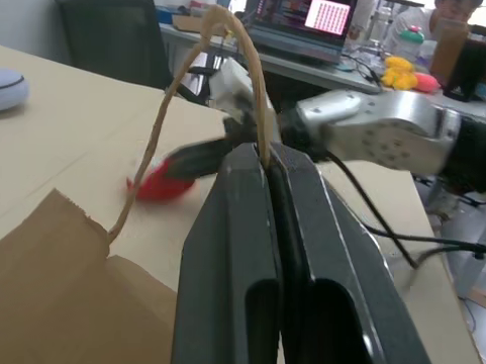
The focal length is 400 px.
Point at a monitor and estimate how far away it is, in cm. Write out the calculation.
Position in the image: (304, 12)
Endpoints: (258, 3), (349, 26)
Span in pixels = √((349 - 258)² + (26 - 3)²) = 94 px
Physical span ≈ 31.9 cm
Depth = focal length × physical span / span in pixels = 400 × 31.9 / 94 = 135.7 cm
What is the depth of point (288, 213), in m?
0.07
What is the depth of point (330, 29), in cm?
134.2
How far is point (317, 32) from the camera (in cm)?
135.6
